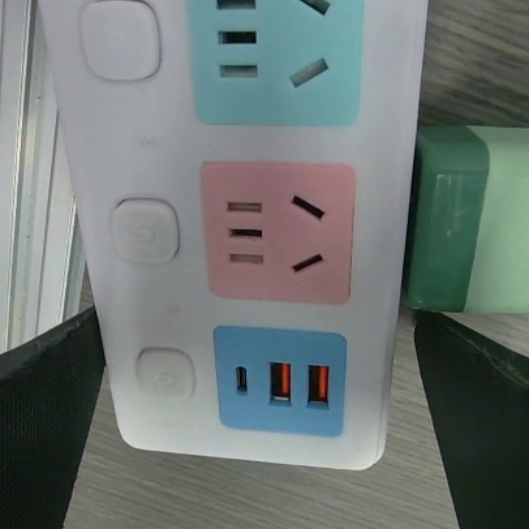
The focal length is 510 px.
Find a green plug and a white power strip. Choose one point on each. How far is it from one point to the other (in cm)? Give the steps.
Green plug: pixel (519, 218), depth: about 10.9 cm
White power strip: pixel (252, 132), depth: about 10.7 cm
Gap across the image: about 6.0 cm
Depth gap = 10.9 - 10.7 = 0.2 cm
Total distance = sqrt(gap across the image^2 + depth gap^2) = sqrt(6.0^2 + 0.2^2) = 6.0 cm
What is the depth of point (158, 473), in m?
0.20
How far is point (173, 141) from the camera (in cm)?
11.0
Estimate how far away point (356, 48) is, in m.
0.10
